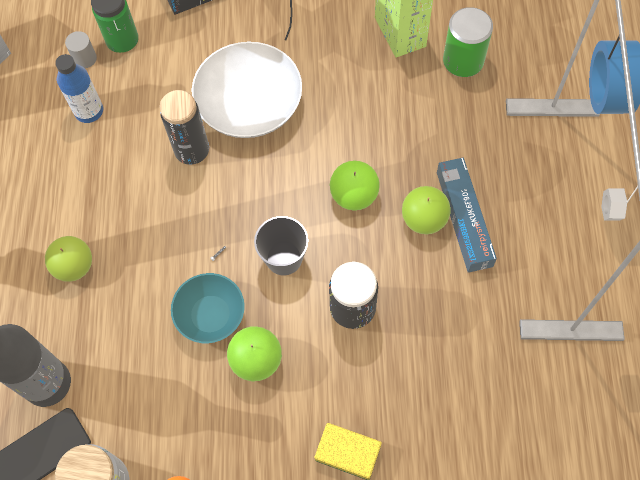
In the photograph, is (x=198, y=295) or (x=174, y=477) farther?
(x=198, y=295)

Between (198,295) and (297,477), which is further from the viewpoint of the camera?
(198,295)

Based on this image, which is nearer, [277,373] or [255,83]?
[277,373]

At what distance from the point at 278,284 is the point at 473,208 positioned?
0.34 metres

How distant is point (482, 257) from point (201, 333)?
0.46m

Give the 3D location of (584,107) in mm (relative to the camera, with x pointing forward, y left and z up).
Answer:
(1566, -459, 230)

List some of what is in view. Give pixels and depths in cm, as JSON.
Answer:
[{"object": "can", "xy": [467, 41], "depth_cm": 151.0}]

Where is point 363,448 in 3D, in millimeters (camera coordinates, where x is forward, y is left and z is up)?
(1335, -64, -309)

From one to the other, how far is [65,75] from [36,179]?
195 millimetres

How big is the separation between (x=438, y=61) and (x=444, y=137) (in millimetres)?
156

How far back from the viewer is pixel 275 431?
137.5cm

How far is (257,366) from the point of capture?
1.34m

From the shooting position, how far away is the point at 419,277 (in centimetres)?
146.5

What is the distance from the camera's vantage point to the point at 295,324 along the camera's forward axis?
4.722 feet

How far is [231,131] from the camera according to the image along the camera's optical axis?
5.109 ft

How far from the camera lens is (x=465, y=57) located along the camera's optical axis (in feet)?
5.08

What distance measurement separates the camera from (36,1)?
5.560 feet

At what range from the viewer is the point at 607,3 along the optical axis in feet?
5.46
